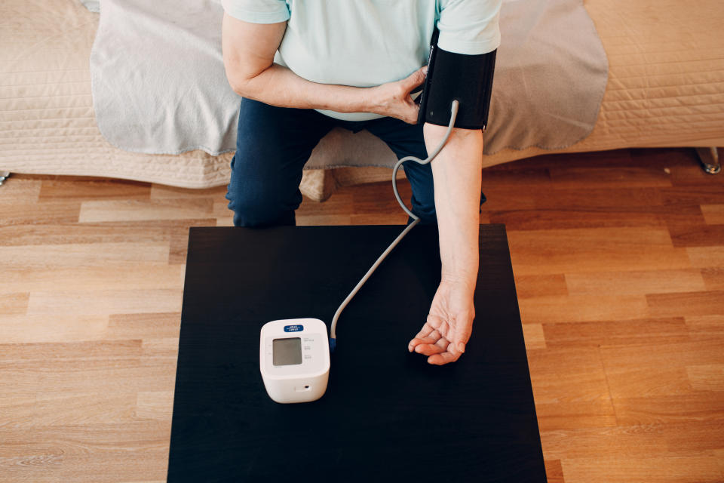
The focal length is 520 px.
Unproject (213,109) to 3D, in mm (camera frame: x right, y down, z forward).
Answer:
(-308, -272, 1077)

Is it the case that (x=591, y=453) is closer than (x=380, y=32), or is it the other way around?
(x=380, y=32)

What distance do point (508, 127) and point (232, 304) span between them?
75 cm

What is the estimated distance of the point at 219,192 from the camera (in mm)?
1416

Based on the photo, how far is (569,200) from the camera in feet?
4.84

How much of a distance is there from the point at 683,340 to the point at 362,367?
991 mm

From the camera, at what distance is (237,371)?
2.28 feet

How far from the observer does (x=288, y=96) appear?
893 millimetres

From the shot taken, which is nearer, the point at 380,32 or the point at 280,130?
the point at 380,32

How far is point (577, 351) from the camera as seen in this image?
4.14ft

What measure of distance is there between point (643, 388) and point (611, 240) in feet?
1.31

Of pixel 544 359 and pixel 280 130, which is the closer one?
pixel 280 130

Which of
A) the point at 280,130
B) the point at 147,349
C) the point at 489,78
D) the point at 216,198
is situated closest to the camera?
the point at 489,78

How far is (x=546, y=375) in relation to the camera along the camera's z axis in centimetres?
123

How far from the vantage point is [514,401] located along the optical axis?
27.6 inches

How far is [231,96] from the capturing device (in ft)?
3.51

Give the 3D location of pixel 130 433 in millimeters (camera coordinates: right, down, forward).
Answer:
(-490, 406, 1103)

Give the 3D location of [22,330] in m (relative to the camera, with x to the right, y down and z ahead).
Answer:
(-0.78, 0.21, 1.20)

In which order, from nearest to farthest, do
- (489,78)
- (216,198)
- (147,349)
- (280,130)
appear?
(489,78)
(280,130)
(147,349)
(216,198)

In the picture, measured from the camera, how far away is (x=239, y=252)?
2.63ft

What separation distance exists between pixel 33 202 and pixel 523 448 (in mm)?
1318

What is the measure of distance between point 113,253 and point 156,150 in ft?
1.09

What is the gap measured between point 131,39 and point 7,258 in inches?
25.0
